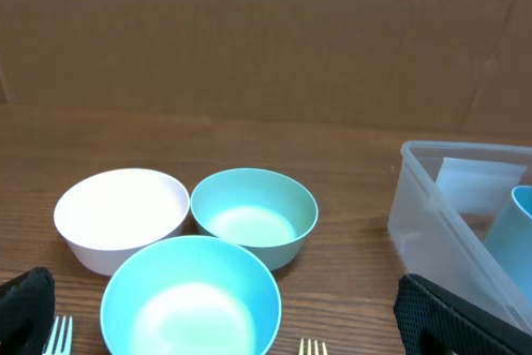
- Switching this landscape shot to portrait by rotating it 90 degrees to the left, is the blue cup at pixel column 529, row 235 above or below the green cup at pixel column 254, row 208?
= above
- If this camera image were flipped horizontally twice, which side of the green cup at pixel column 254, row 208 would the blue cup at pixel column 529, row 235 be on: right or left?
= right
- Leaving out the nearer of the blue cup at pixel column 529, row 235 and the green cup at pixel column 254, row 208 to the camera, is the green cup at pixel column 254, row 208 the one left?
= yes
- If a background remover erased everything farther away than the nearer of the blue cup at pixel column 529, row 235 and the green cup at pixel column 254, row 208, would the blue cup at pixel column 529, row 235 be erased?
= no
